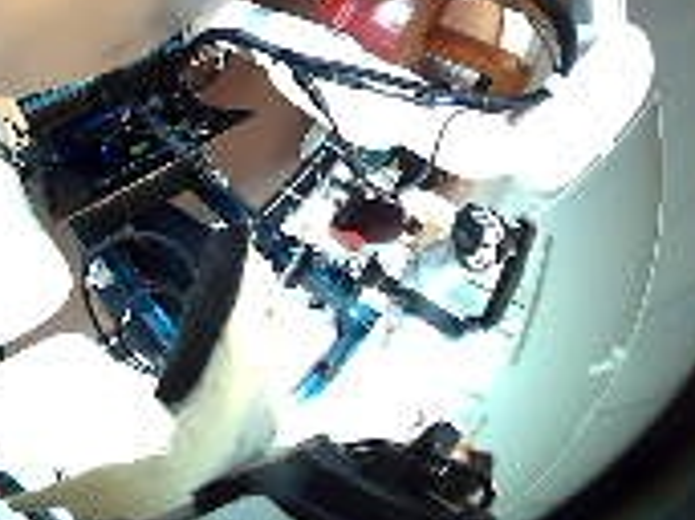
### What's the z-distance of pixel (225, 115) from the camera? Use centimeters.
46.8

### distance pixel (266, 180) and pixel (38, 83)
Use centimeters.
295.0

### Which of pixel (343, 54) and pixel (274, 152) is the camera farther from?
pixel (274, 152)

